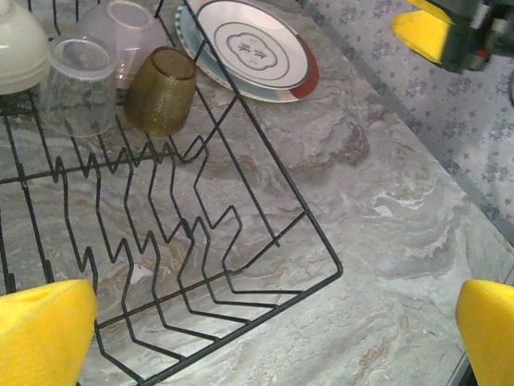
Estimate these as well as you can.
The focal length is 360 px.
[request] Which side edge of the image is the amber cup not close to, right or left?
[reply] right
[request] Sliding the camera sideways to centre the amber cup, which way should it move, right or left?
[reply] left
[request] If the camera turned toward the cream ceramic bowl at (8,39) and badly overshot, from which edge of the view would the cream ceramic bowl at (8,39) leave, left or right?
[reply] right
